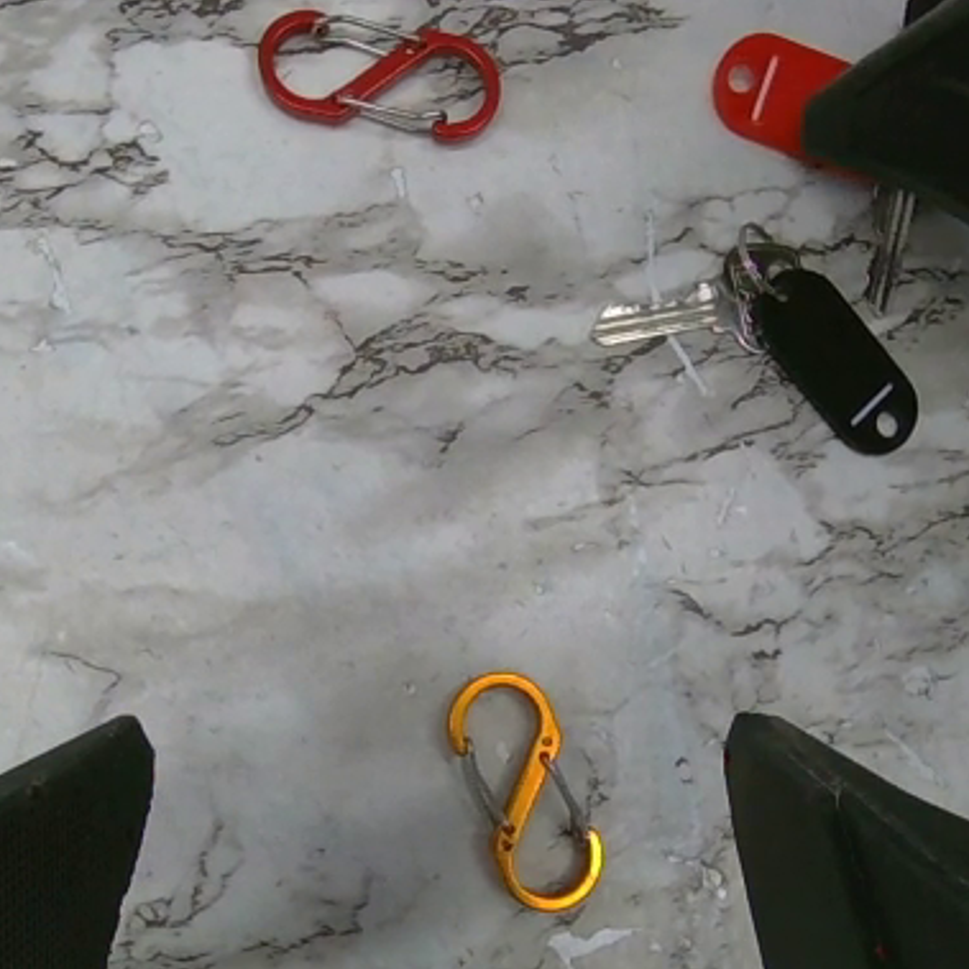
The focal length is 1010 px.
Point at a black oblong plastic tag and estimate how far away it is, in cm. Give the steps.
Pixel: (827, 351)
Opposite edges: (772, 286), (904, 442)
Size in the image = √((904 - 772)² + (442 - 286)²) = 204 px
True size ≈ 4.8 cm
Distance from the camera = focal length × true size / size in the image = 1010 × 4.8 / 204 = 23.8 cm
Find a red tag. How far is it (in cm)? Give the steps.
Pixel: (770, 75)
Opposite edges: (756, 140), (794, 43)
Size in the image = √((794 - 756)² + (140 - 43)²) = 104 px
True size ≈ 2.3 cm
Distance from the camera = focal length × true size / size in the image = 1010 × 2.3 / 104 = 22.3 cm
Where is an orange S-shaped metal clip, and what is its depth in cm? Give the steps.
Pixel: (548, 740)
Opposite edges: (483, 676), (570, 908)
Size in the image = √((570 - 483)² + (908 - 676)²) = 248 px
True size ≈ 5.2 cm
Distance from the camera = focal length × true size / size in the image = 1010 × 5.2 / 248 = 21.2 cm
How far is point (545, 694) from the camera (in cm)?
21.4
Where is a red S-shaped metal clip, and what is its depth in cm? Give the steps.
Pixel: (430, 44)
Opposite edges: (260, 58), (500, 95)
Size in the image = √((500 - 260)² + (95 - 58)²) = 243 px
True size ≈ 5.1 cm
Distance from the camera = focal length × true size / size in the image = 1010 × 5.1 / 243 = 21.2 cm
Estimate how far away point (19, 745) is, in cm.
19.4
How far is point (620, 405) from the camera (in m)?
0.221
